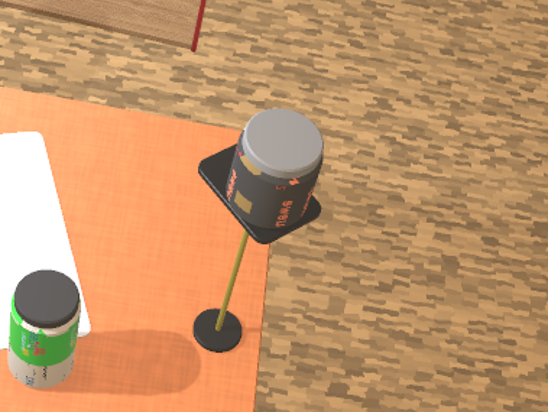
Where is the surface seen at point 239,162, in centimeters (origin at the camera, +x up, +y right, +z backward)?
(4.4, -3.5, -137.2)

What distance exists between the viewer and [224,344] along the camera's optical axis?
167.3 centimetres

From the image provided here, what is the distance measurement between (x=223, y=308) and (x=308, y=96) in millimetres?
1201

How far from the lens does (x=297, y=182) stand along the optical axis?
1360 millimetres

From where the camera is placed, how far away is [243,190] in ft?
4.54

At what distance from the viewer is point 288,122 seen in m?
1.38

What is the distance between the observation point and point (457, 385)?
2.43m

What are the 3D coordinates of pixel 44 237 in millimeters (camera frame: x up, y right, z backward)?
(-41, -293, -1725)

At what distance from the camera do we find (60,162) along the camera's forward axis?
1803 mm

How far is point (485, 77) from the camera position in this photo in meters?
2.91

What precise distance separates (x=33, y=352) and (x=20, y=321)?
0.05 meters

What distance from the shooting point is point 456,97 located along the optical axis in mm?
2862

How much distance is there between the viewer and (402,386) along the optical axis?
7.897 ft

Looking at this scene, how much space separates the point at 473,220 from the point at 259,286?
1.02 meters

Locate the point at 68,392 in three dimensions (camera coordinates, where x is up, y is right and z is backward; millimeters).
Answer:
(-222, -244, -1603)
